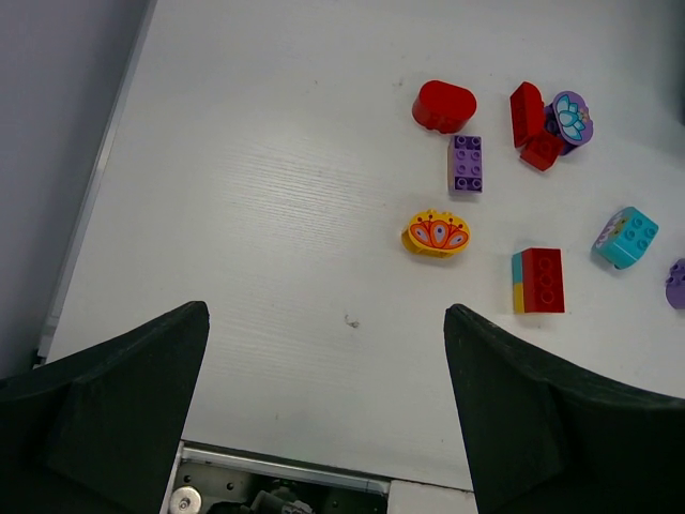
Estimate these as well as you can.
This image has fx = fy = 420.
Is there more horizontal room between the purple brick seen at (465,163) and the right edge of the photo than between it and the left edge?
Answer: no
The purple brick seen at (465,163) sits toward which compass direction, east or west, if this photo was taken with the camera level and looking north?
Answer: east
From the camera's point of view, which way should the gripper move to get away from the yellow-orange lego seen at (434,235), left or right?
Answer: left
